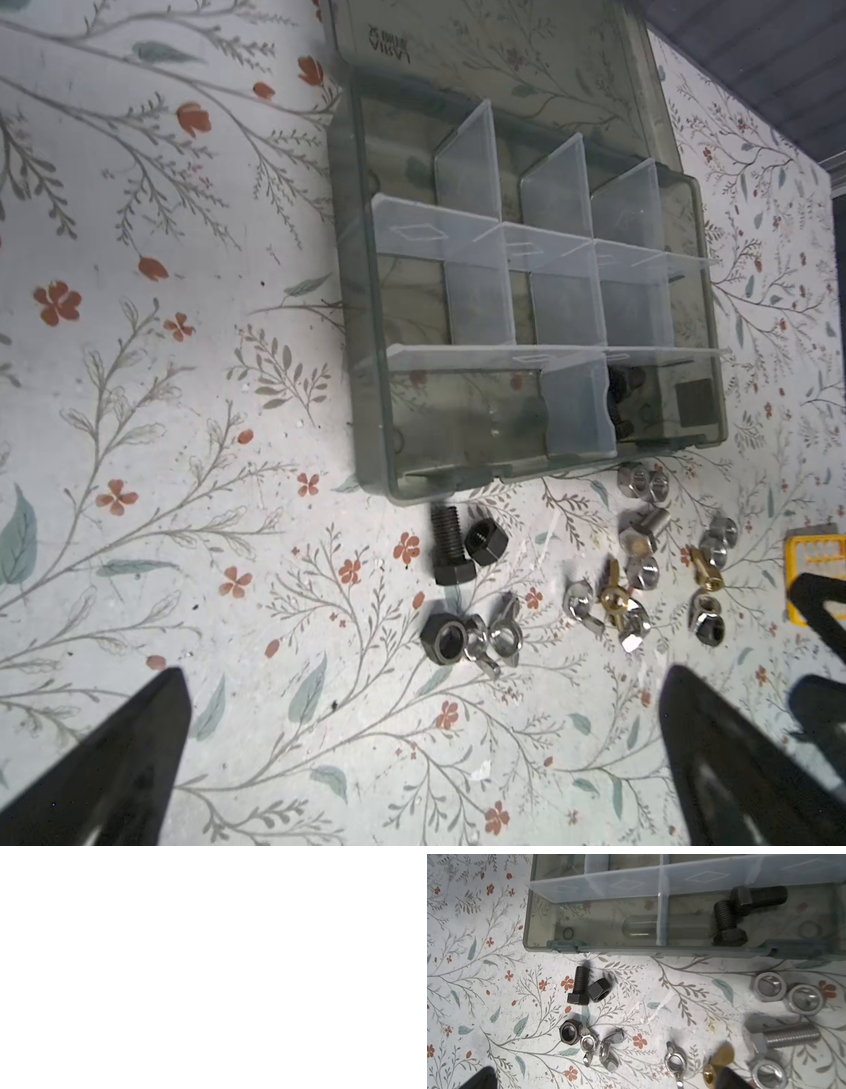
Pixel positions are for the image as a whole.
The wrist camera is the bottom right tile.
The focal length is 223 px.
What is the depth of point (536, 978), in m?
0.29
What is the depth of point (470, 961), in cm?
33.7
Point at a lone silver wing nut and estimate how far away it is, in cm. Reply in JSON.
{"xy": [675, 1065], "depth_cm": 21.4}
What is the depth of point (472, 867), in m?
0.37
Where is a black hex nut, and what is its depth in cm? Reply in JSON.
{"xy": [599, 989], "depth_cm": 23.1}
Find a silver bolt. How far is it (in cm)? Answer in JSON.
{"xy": [785, 1036], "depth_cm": 17.7}
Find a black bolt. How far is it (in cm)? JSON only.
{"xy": [579, 986], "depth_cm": 24.8}
